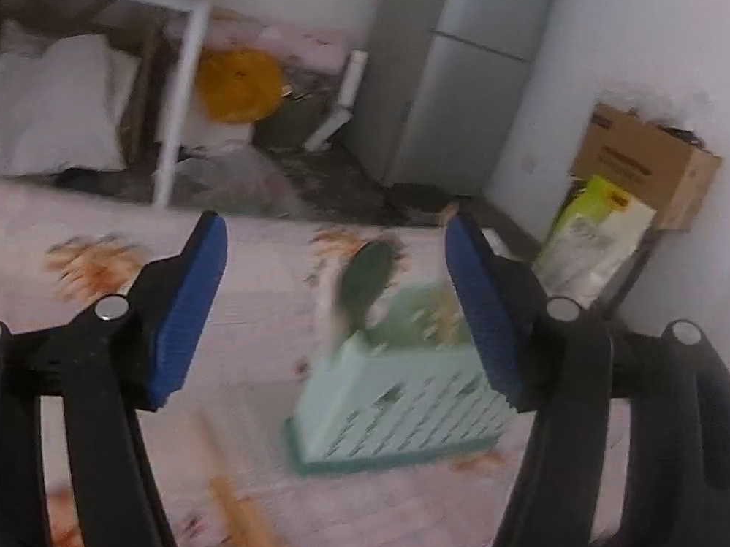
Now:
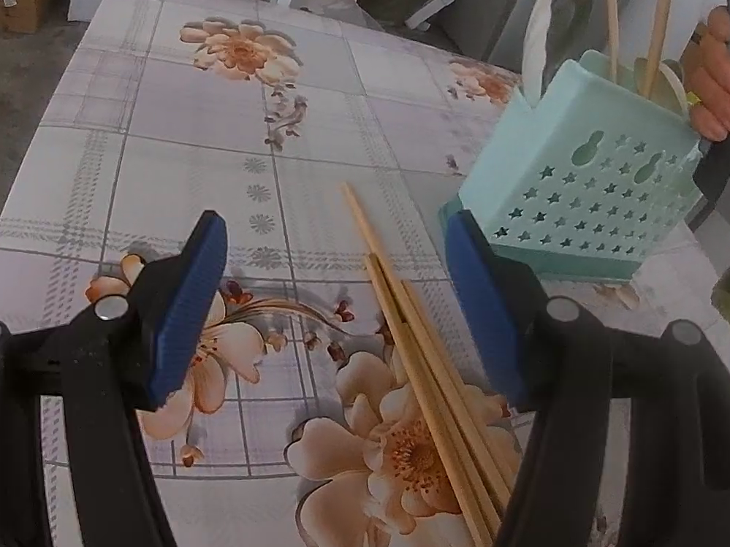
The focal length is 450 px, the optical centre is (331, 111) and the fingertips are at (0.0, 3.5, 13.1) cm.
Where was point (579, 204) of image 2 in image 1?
[404, 422]
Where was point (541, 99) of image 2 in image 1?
[335, 369]
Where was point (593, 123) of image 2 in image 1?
[388, 382]
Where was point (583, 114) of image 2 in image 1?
[372, 381]
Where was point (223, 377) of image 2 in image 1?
out of view
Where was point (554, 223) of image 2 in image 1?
[384, 438]
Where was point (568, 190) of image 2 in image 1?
[385, 419]
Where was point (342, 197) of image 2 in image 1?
[191, 426]
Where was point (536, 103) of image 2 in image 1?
[333, 369]
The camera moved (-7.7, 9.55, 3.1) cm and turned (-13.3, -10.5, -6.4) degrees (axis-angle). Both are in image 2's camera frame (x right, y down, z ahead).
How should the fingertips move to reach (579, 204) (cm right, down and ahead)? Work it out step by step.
Match in image 1: (404, 422)
Lens distortion: too large to triangulate
Estimated depth ≈ 24.0 cm
Right of the camera ≈ 15.1 cm
Down from the camera ≈ 5.6 cm
From the fingertips = (right, down, depth) − fingertips = (15.1, 5.6, 24.0) − (0.0, 3.5, 13.1) = (15.1, 2.1, 10.9) cm
Between the fingers? no
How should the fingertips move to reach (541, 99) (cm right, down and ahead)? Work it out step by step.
Match in image 1: (335, 369)
Lens distortion: too large to triangulate
Estimated depth ≈ 21.9 cm
Right of the camera ≈ 11.1 cm
Down from the camera ≈ -0.6 cm
From the fingertips = (right, down, depth) − fingertips = (11.1, -0.6, 21.9) − (0.0, 3.5, 13.1) = (11.1, -4.1, 8.8) cm
Between the fingers? no
